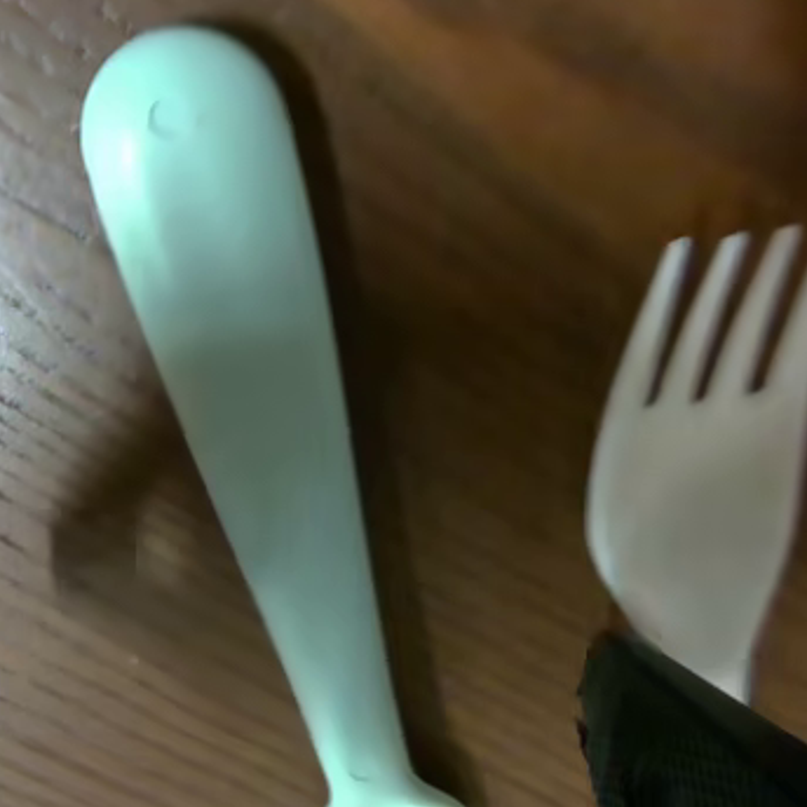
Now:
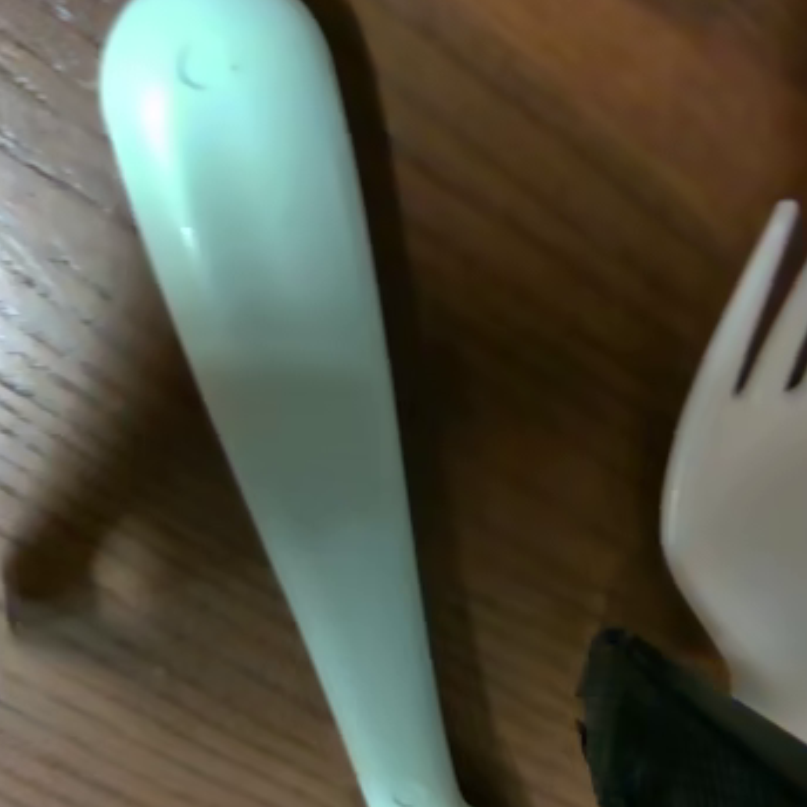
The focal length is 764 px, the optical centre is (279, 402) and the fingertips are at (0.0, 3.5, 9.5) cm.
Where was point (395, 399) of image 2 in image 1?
[346, 407]
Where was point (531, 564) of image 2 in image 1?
[472, 558]
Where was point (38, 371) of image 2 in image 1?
[24, 385]
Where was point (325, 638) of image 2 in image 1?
[288, 625]
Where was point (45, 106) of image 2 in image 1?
[31, 149]
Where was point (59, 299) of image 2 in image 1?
[44, 319]
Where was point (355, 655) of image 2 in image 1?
[312, 640]
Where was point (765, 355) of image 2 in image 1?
[672, 371]
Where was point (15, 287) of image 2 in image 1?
[3, 309]
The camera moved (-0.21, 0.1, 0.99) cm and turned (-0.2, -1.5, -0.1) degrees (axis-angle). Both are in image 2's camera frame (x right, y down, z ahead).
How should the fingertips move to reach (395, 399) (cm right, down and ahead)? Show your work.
In image 1: (346, 407)
Lens distortion: small
With the camera's turn undone = (346, 407) rotated by (0.2, 1.5, 0.1) degrees = (366, 404)
Shift in x = 366 − 395 = -29 px
Pixels from centre = 366 − 279 = 87 px
Depth = (focal length × move right − pixels from centre × move ahead) ÷ shift = (764 × (-0.21) − 87 × 0.99) ÷ (-29) = (-160.44 − 86.13) ÷ (-29) = -246.57 ÷ (-29) = 8.5 cm
Right of the camera = (x − centre x) × depth ÷ focal length = (395 − 279) × 8.5 ÷ 764 = 1.3 cm
Down from the camera = (y − centre y) × depth ÷ focal length = (399 − 402) × 8.5 ÷ 764 = 0.0 cm
Offset = (right, down, depth) − fingertips = (1.3, 0.0, 8.5) − (0.0, 3.5, 9.5) = (1.3, -3.5, -1.0) cm
Is that point where the fingertips would close? no
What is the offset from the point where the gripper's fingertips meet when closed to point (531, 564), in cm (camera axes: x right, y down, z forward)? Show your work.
In image 1: (472, 558)
Lens distortion: small
With the camera's turn undone = (472, 558) rotated by (0.2, 1.5, 0.1) degrees = (493, 557)
Shift in x = 493 − 531 = -38 px
Pixels from centre = 493 − 279 = 214 px
Depth = (focal length × move right − pixels from centre × move ahead) ÷ shift = (764 × (-0.21) − 214 × 0.99) ÷ (-38) = (-160.44 − 211.86) ÷ (-38) = -372.3 ÷ (-38) = 9.8 cm
Right of the camera = (x − centre x) × depth ÷ focal length = (531 − 279) × 9.8 ÷ 764 = 3.2 cm
Down from the camera = (y − centre y) × depth ÷ focal length = (564 − 402) × 9.8 ÷ 764 = 2.1 cm
Offset = (right, down, depth) − fingertips = (3.2, 2.1, 9.8) − (0.0, 3.5, 9.5) = (3.2, -1.4, 0.3) cm
Is that point where the fingertips would close? maybe
